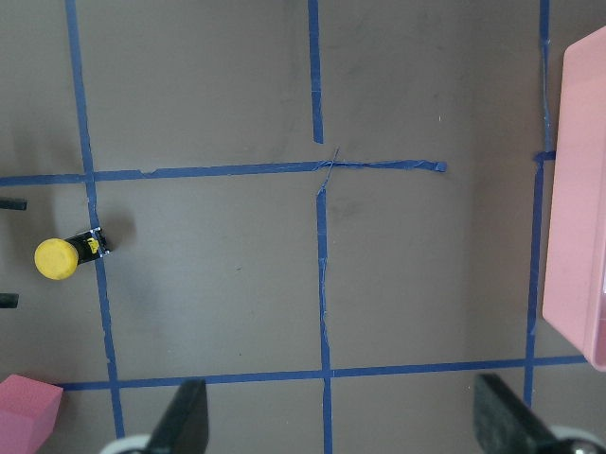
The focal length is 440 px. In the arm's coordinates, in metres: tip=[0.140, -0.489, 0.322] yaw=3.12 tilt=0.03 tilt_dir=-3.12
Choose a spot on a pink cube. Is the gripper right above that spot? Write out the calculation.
Pink cube: at (28, 401)
Going straight down, the gripper lands at: (309, 251)
Gap right in the image ≈ -0.303 m
Gap up in the image ≈ -0.151 m
Image right, in the arm's axes = (cos(yaw), sin(yaw)) = (cos(3.12), sin(3.12)) = (-1.000, 0.022)
Image up, in the arm's axes = (-sin(yaw), cos(yaw)) = (-0.022, -1.000)
Move = gap right * image right + gap up * image up = -0.303 * (-1.000, 0.022) + (-0.151) * (-0.022, -1.000) = (0.306, 0.144) m
New position = tip + move = (0.140, -0.489) + (0.306, 0.144) = (0.446, -0.345) m
Distance to move = sqrt(0.306^2 + 0.144^2) = 0.338 m
Lined up (within 0.02 m)? 0.338 >= 0.02, so no
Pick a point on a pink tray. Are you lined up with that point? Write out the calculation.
Pink tray: at (575, 286)
Going straight down, the gripper lands at: (309, 251)
Gap right in the image ≈ 0.259 m
Gap up in the image ≈ -0.032 m
Image right, in the arm's axes = (cos(yaw), sin(yaw)) = (cos(3.12), sin(3.12)) = (-1.000, 0.022)
Image up, in the arm's axes = (-sin(yaw), cos(yaw)) = (-0.022, -1.000)
Move = gap right * image right + gap up * image up = 0.259 * (-1.000, 0.022) + (-0.032) * (-0.022, -1.000) = (-0.258, 0.038) m
New position = tip + move = (0.140, -0.489) + (-0.258, 0.038) = (-0.118, -0.451) m
Distance to move = sqrt((-0.258)^2 + 0.038^2) = 0.261 m
Lined up (within 0.02 m)? 0.261 >= 0.02, so no
